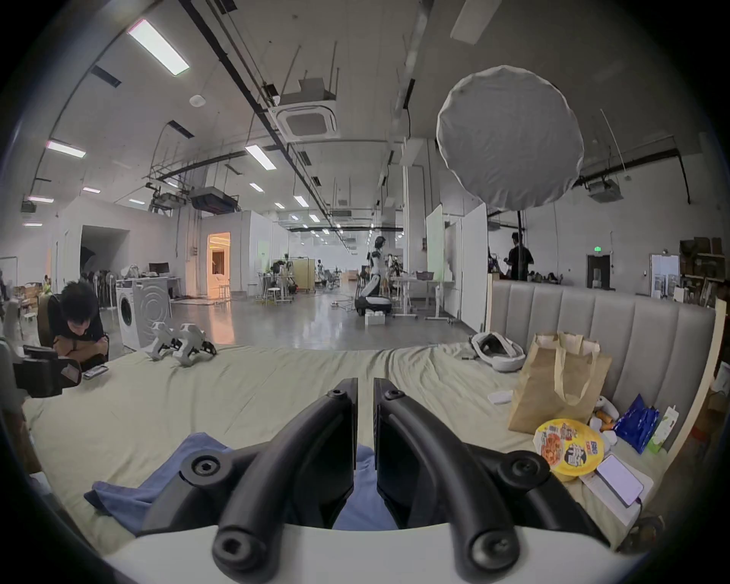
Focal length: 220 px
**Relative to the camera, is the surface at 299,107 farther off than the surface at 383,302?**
no

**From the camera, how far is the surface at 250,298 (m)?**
about 6.14 meters

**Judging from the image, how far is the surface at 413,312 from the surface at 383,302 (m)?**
about 0.81 meters

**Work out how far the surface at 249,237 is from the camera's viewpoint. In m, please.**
about 6.21 meters

